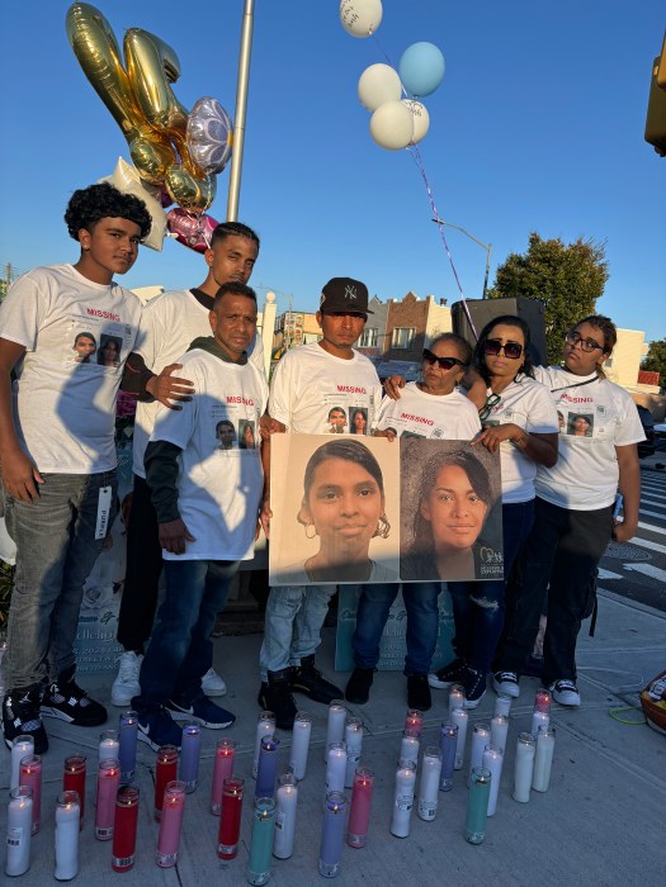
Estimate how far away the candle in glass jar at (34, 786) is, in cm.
230.7
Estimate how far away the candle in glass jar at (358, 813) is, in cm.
251.0
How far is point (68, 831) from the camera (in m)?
2.166
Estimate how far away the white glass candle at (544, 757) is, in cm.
305.9
